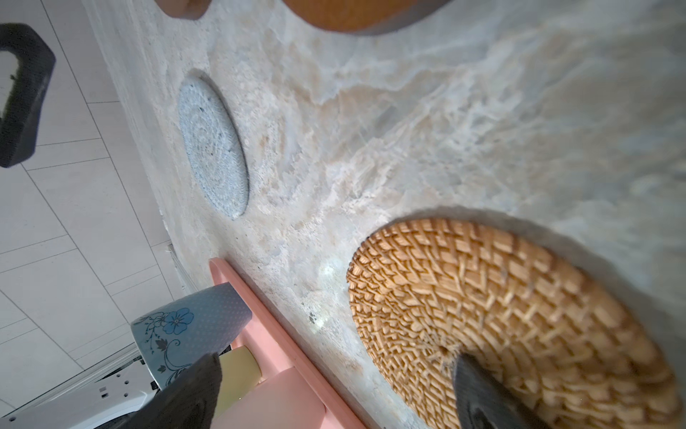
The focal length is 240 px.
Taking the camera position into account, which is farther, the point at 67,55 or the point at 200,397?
the point at 67,55

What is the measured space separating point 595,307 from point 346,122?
0.304ft

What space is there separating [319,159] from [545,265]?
0.091 m

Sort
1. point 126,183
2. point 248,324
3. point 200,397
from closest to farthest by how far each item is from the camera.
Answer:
1. point 200,397
2. point 248,324
3. point 126,183

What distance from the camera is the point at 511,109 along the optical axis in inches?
2.37

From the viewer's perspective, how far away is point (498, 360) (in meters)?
0.083

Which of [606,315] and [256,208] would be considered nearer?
[606,315]

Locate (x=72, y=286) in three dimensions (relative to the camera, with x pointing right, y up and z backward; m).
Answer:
(-0.616, -0.121, -0.575)

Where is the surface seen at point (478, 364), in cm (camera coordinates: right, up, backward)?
(5.2, -4.4, -8.4)

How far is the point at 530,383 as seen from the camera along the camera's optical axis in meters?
0.078

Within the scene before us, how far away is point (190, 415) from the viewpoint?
0.076m

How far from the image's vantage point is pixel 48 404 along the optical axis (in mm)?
345

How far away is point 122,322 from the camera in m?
0.703

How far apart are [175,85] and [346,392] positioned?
285mm

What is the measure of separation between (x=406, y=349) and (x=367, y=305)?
26 millimetres

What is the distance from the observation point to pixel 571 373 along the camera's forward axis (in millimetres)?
69

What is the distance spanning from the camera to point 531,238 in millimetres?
67
